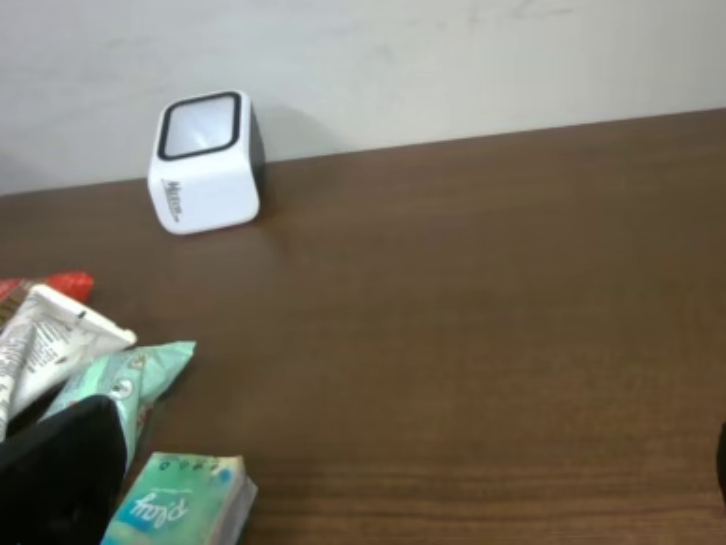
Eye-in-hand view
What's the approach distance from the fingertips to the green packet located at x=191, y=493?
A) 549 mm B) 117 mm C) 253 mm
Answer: B
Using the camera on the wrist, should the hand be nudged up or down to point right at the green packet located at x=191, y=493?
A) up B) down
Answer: B
